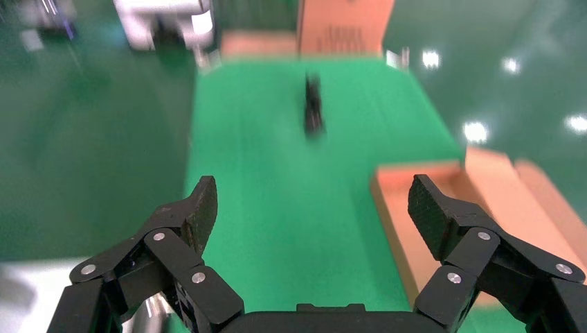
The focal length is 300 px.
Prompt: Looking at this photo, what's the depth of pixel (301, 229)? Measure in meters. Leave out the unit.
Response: 0.525

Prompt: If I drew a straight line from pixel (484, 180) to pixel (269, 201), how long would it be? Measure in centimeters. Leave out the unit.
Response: 40.8

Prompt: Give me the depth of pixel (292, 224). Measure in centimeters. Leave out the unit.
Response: 53.1

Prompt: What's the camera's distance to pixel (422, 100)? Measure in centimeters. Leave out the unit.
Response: 76.4

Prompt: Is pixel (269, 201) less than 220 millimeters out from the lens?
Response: nope

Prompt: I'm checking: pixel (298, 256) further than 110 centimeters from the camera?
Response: nope

